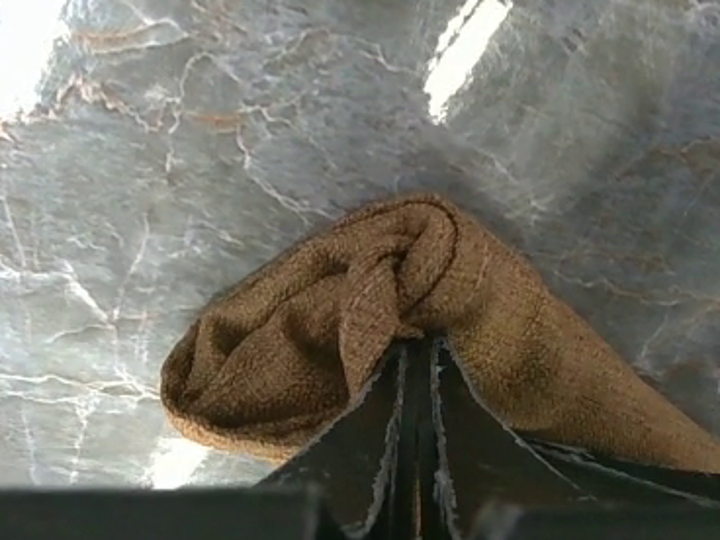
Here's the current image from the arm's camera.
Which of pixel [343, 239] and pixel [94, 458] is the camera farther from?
Pixel [94, 458], by depth.

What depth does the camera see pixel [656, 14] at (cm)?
Around 13 centimeters.

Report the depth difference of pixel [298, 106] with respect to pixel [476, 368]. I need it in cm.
Close to -2 centimeters.

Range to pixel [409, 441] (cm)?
10 centimeters from the camera.

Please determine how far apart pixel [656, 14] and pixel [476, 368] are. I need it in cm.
About 7 centimeters.

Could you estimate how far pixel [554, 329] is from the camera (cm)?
16 centimeters, roughly.

